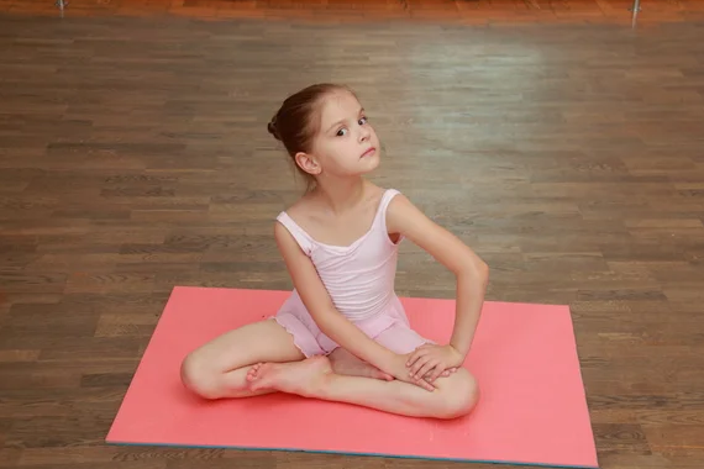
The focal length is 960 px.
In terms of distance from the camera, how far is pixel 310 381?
6.36 ft

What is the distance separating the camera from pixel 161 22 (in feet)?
14.3

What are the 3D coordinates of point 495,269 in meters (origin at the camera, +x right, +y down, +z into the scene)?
(0.37, 0.09, 2.45)

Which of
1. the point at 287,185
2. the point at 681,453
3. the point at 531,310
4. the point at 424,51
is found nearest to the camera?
the point at 681,453

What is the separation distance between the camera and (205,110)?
3.42m

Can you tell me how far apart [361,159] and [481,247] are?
875 mm

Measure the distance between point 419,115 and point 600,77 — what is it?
81 cm

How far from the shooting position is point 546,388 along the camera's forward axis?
78.8 inches

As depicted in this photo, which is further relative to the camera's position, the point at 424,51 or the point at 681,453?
the point at 424,51

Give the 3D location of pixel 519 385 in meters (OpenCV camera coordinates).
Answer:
(0.35, 0.32, 2.01)

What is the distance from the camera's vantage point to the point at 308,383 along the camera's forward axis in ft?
6.36

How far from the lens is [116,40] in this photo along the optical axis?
4.12 metres

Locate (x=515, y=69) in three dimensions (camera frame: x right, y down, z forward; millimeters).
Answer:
(653, -658, 3828)

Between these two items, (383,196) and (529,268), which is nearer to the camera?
(383,196)

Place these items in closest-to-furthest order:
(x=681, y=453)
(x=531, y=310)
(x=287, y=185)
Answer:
(x=681, y=453) < (x=531, y=310) < (x=287, y=185)

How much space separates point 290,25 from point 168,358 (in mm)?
2594

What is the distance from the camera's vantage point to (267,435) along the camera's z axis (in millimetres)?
1863

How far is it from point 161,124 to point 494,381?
1.74 meters

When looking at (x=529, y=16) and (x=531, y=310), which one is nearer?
(x=531, y=310)

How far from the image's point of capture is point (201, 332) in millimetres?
2167

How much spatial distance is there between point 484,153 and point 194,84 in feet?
3.94

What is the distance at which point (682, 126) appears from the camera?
3287mm

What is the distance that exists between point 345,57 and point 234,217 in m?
1.47
